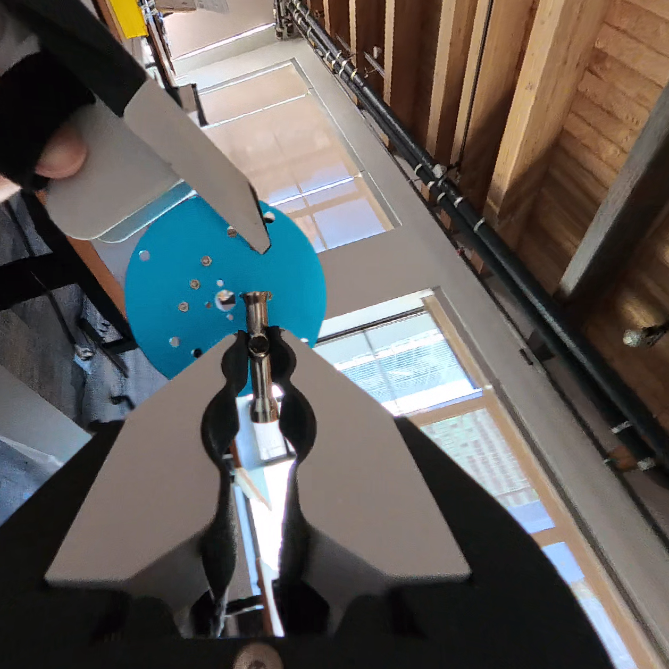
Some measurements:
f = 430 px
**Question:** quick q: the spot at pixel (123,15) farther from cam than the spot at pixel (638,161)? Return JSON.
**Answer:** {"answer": false}

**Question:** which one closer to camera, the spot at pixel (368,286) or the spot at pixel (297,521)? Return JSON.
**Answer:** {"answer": "spot at pixel (297,521)"}

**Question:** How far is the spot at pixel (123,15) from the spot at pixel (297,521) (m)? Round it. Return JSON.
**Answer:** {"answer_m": 2.5}

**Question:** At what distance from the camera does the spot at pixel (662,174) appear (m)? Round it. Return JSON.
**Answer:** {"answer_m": 2.7}

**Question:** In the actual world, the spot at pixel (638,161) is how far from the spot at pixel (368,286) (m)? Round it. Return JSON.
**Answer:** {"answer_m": 2.5}

